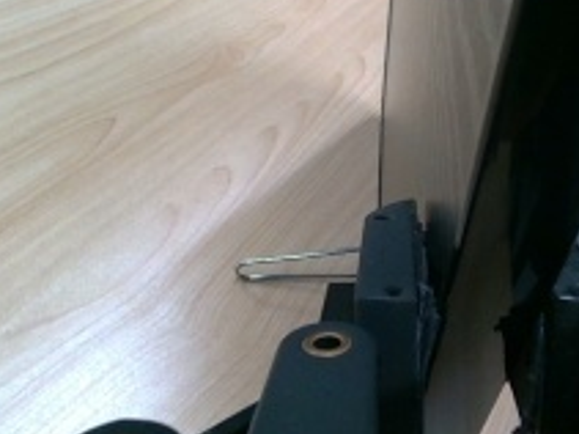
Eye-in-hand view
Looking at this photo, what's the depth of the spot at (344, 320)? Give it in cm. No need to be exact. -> Roughly 9cm.
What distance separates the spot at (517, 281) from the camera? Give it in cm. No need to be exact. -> The camera is 7cm from the spot at (517, 281).
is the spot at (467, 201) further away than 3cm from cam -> yes
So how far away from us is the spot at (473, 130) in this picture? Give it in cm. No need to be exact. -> That's 7cm.
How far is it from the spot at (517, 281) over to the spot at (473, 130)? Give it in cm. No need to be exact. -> They're about 2cm apart.
